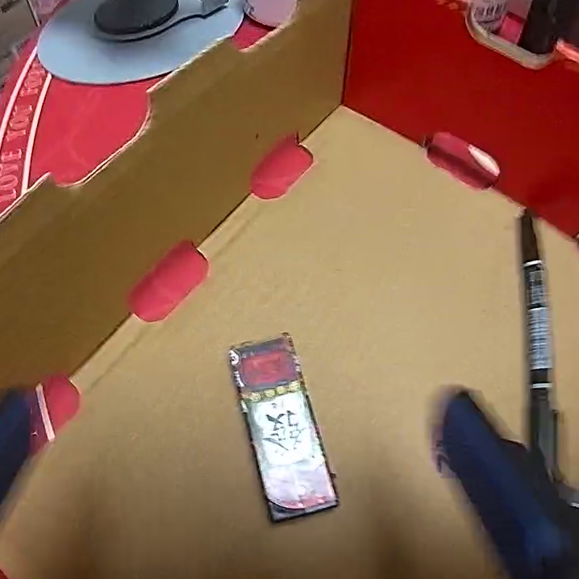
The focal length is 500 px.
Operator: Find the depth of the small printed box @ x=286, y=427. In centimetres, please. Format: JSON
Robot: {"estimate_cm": 16.3}
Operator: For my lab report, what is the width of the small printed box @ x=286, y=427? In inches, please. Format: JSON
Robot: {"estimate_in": 1.0}
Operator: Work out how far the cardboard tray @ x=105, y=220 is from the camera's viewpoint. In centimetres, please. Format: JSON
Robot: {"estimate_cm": 15.9}
